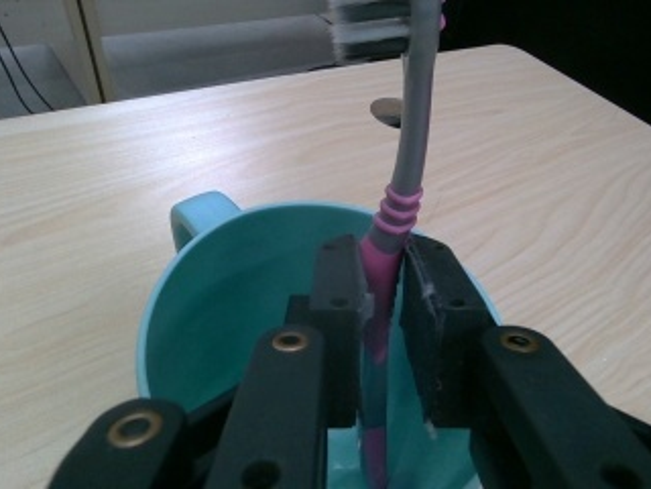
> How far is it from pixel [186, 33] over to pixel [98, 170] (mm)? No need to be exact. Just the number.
1709
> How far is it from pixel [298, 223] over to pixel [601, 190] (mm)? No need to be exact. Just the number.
309
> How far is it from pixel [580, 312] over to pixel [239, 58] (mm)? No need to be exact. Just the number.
1788
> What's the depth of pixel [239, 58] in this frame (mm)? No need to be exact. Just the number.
1779
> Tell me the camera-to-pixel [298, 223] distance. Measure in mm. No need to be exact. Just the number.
133
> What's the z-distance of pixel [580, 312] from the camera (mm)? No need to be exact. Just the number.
252
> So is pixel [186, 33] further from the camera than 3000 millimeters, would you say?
no
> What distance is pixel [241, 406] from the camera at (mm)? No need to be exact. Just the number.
58
